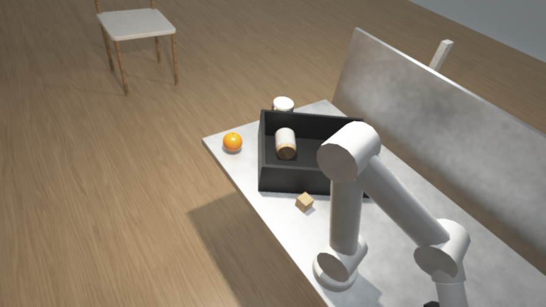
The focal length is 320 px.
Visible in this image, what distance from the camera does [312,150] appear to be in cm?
124.7

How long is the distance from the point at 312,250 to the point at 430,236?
348 millimetres

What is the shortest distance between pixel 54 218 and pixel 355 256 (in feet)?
4.977

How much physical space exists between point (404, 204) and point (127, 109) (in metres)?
2.103

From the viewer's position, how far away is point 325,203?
1068 mm

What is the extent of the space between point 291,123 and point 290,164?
0.167 m

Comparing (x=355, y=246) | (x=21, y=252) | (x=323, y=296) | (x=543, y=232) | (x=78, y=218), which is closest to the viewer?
(x=355, y=246)

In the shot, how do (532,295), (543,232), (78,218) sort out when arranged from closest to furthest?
(532,295)
(543,232)
(78,218)

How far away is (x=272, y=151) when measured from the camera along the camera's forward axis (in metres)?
1.214

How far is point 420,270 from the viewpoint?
3.064 feet

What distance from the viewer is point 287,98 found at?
1272mm

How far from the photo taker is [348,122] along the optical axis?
4.084 feet

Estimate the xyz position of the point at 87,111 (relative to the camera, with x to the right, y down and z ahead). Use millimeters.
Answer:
(-1275, -291, 2196)

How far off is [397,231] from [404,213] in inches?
15.63

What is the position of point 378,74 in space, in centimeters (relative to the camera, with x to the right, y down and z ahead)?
(43.7, -32.6, 132.0)

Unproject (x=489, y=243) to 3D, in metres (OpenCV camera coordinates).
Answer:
(0.703, 0.292, 1.040)

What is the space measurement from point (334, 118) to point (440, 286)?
0.684 metres

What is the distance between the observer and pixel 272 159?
1.183 m

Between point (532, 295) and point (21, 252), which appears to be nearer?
point (532, 295)

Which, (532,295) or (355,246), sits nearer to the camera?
(355,246)

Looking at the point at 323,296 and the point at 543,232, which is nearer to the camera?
the point at 323,296

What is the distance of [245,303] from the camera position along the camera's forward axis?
55.73 inches

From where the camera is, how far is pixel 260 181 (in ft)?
3.391
